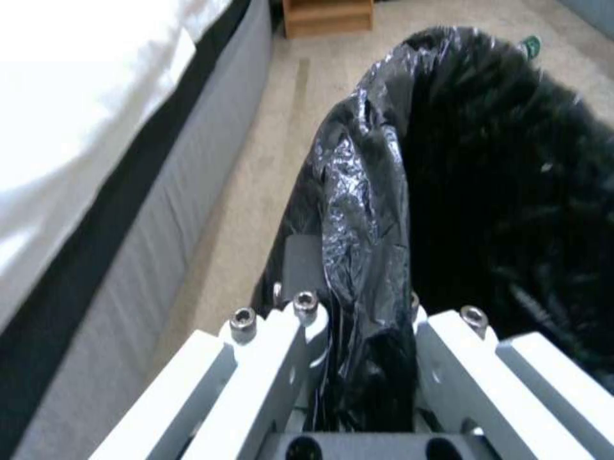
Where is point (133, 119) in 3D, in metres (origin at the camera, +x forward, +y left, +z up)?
(0.431, 0.242, 0.116)

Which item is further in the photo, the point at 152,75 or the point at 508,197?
the point at 152,75

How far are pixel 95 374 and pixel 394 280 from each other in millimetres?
446

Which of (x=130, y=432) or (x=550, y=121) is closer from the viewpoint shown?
(x=130, y=432)

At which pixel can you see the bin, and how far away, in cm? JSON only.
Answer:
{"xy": [499, 192], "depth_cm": 18.6}

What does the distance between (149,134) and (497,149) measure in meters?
0.517

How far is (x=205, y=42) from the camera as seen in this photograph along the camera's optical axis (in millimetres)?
756

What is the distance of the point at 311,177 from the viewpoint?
0.131 meters

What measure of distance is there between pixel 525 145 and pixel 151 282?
0.529 metres

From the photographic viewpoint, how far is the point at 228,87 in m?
0.833

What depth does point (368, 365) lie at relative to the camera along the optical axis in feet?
0.294

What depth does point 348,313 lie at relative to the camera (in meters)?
0.097

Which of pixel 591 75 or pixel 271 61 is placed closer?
pixel 591 75

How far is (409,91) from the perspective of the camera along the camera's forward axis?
0.442ft

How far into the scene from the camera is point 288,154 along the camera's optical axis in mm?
885

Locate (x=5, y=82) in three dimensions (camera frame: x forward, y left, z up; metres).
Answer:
(0.245, 0.241, 0.088)

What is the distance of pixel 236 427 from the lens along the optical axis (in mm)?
64

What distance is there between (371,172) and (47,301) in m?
0.384
